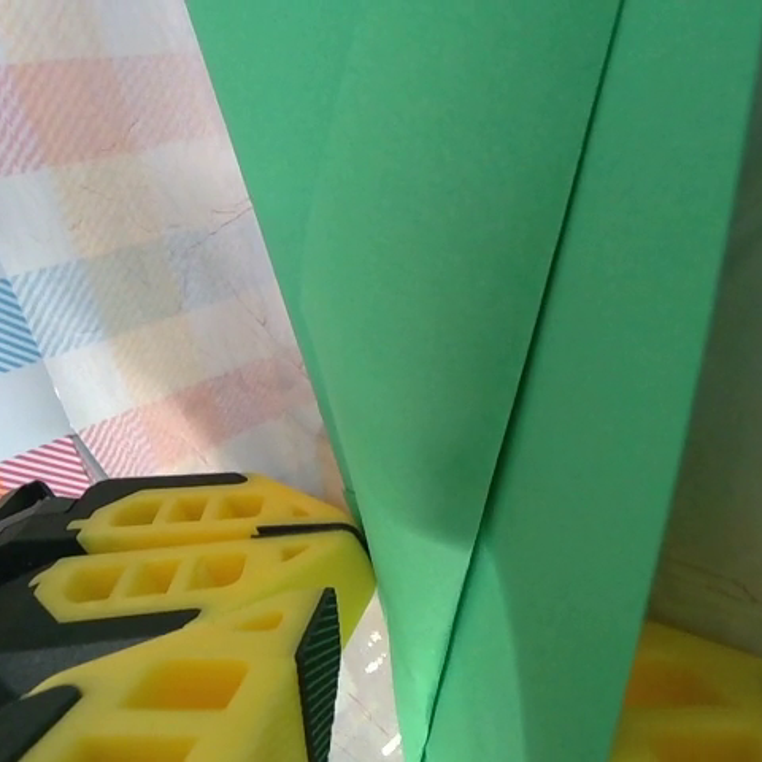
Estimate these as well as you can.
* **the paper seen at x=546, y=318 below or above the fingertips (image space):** above
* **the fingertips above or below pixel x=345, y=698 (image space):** above
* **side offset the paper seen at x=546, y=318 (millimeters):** right: 12
